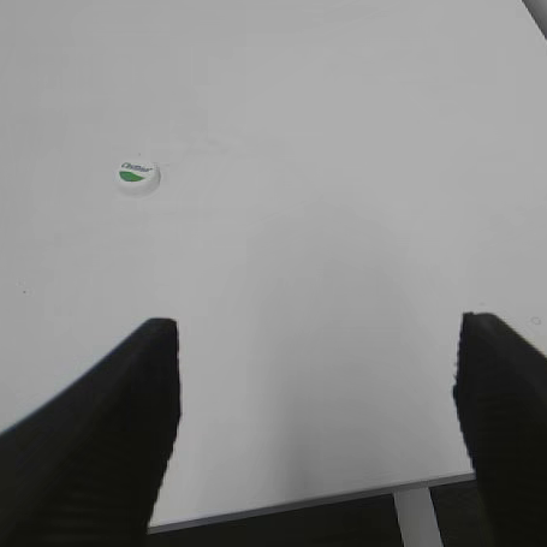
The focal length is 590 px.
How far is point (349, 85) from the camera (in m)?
0.52
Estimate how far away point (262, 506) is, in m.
0.31
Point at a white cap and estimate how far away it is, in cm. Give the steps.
Position in the image: (137, 174)
Opposite edges: (117, 177), (159, 177)
Size in pixels = 159 - 117 = 42 px
Physical size ~ 3.0 cm
Depth = focal length * physical size / size in pixels = 590 * 3.0 / 42 = 42.1 cm
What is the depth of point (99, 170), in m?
0.46
